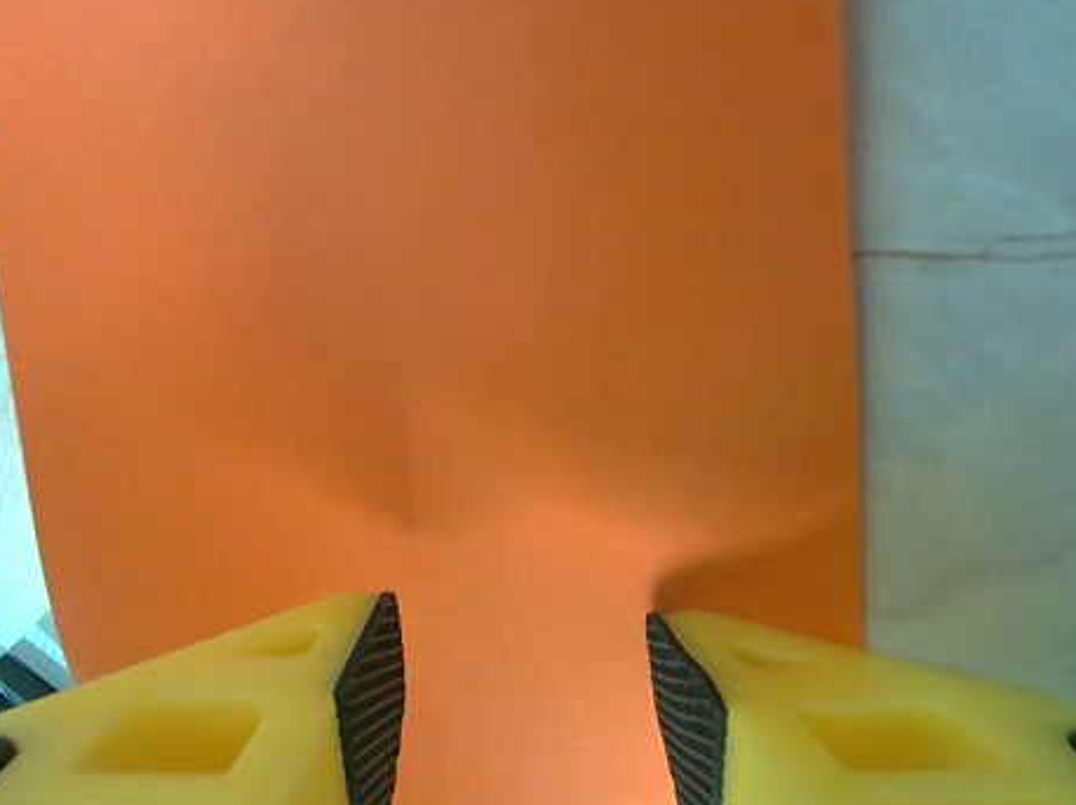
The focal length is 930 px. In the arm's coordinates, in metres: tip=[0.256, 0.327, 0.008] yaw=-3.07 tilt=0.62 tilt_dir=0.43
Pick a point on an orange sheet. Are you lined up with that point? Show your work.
Orange sheet: at (400, 57)
Spot straight below the gripper: (550, 618)
Offset right in the picture ≈ -0.014 m
Offset up in the picture ≈ 0.057 m
Picture right, in the arm's axes = (cos(yaw), sin(yaw)) = (cos(-3.07), sin(-3.07)) = (-0.997, -0.072)
Picture up, in the arm's axes = (-sin(yaw), cos(yaw)) = (0.072, -0.997)
Move = offset right · picture right + offset up · picture up = -0.014 · (-0.997, -0.072) + 0.057 · (0.072, -0.997) = (0.018, -0.056) m
Goal = tip + move = (0.256, 0.327) + (0.018, -0.056) = (0.274, 0.271) m
Distance to move = √(0.018² + (-0.056)²) = 0.059 m
Lined up (within 0.02 m)? 0.059 ≥ 0.02, so no
